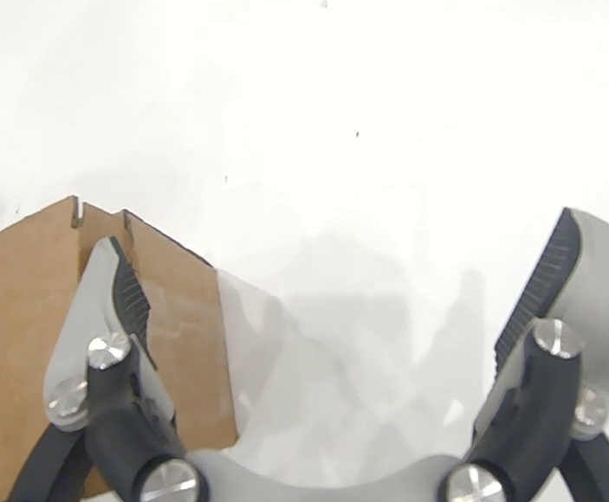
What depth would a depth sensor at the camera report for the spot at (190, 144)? The camera is 243mm from the spot at (190, 144).
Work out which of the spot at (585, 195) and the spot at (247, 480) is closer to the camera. The spot at (247, 480) sits closer.
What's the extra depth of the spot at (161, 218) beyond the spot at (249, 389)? 35mm behind.
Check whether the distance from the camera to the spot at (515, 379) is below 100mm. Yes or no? yes
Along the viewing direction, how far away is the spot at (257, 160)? Somewhere near 233mm.
